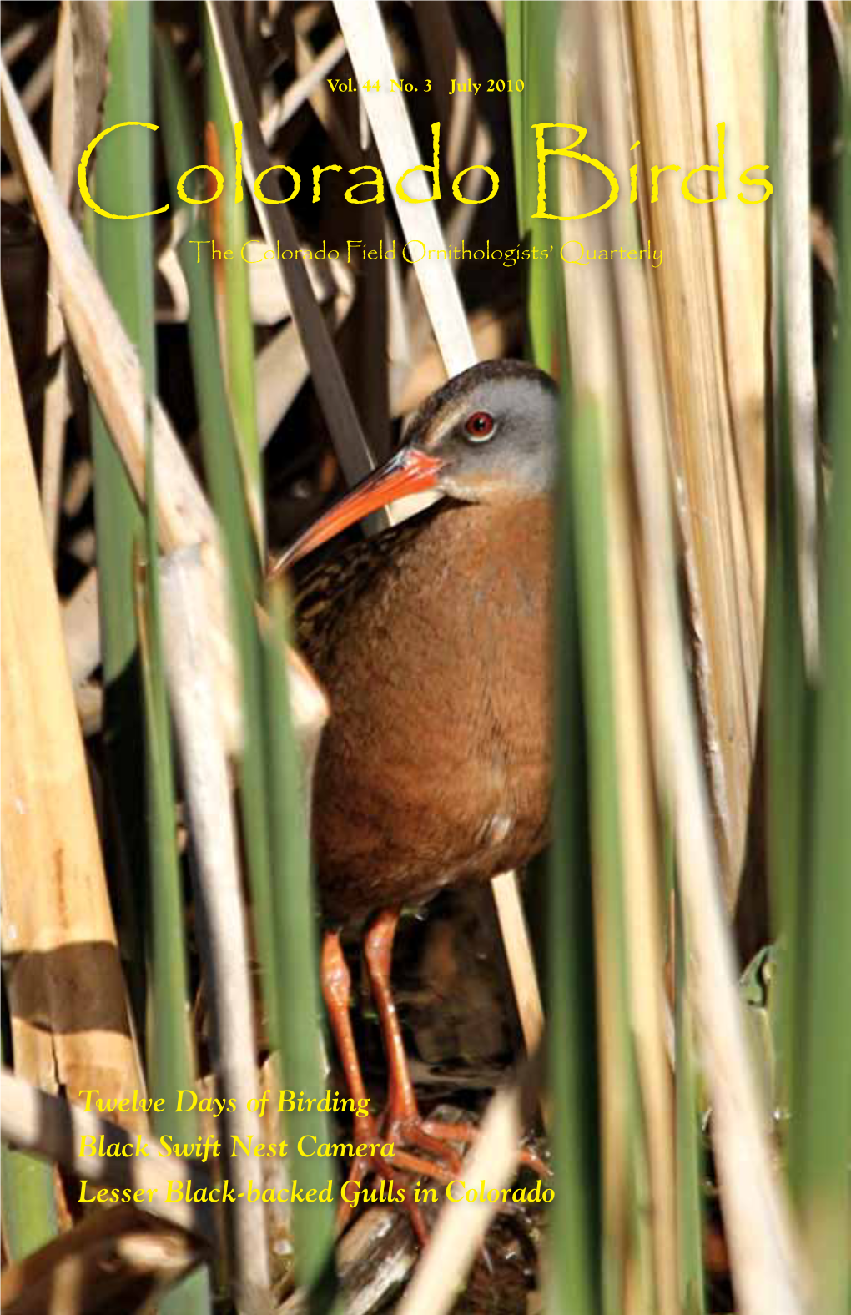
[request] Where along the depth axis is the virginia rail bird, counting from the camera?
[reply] 557 mm
